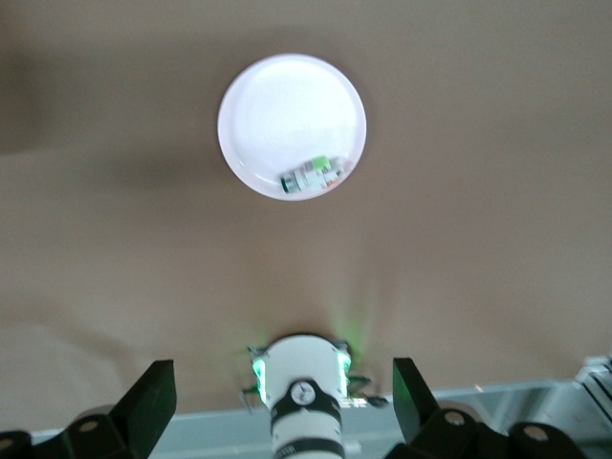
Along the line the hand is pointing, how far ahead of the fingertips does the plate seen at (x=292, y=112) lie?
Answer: Approx. 32.0 cm.
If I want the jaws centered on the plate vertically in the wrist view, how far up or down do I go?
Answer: Up: 17.2 cm.
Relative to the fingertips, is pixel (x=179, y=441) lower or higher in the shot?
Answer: Lower.
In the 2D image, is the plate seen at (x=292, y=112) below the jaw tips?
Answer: No.
